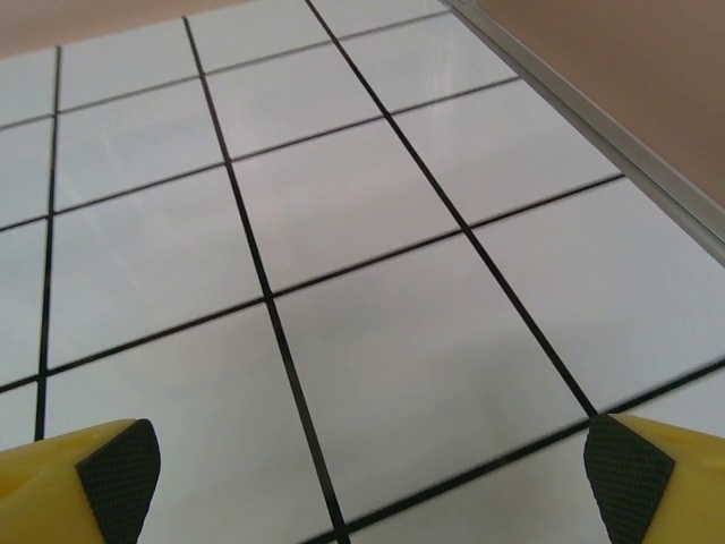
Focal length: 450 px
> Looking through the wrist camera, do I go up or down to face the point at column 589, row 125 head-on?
Up
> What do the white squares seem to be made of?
They look like glazed ceramic tile.
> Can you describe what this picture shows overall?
A bare expanse of shiny white squares divided by dark lines fills most of the view, with a pale strip and a pinkish-beige area along the right. Two yellow gripper fingers with dark textured pads reach in from the lower corners. Nothing is being held between them.
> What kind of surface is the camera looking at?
It is looking at a glossy white tiled surface with dark grout lines.
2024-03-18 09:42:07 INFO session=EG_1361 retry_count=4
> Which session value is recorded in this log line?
EG_1361
